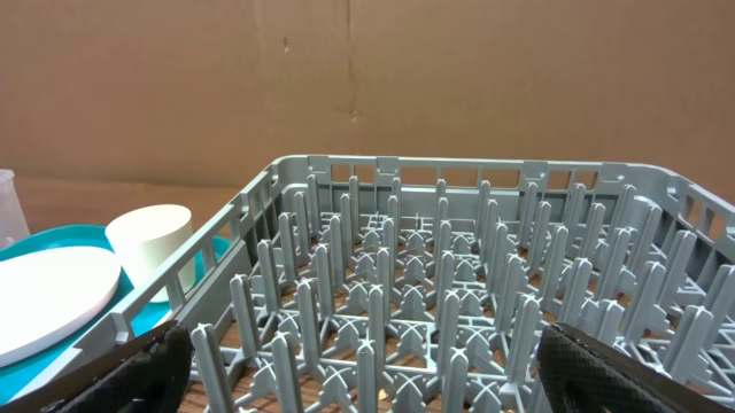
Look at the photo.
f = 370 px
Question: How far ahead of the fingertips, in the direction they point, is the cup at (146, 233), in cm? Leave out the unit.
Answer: 24.4

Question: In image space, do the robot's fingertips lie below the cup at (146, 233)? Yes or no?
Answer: yes

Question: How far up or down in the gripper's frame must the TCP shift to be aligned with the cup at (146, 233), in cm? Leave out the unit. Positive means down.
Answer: 10.4

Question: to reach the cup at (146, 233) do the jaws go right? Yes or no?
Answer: no

